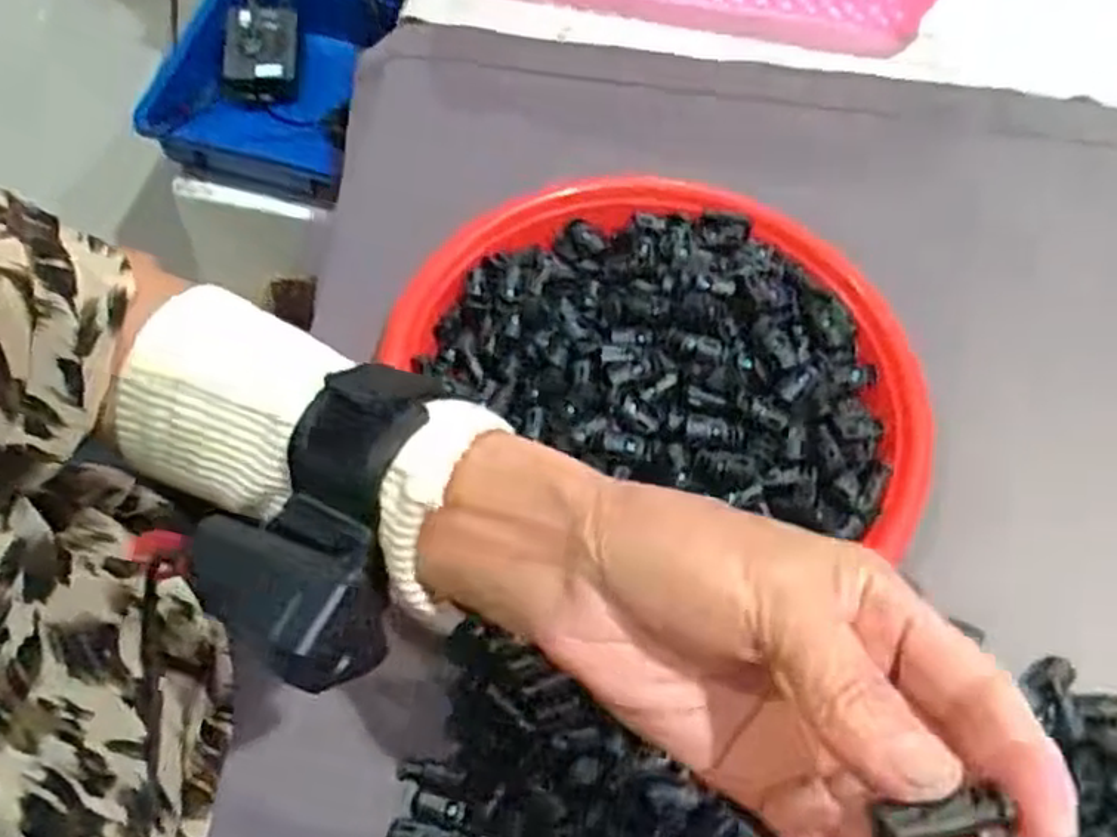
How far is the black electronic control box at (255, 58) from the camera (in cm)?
97.2
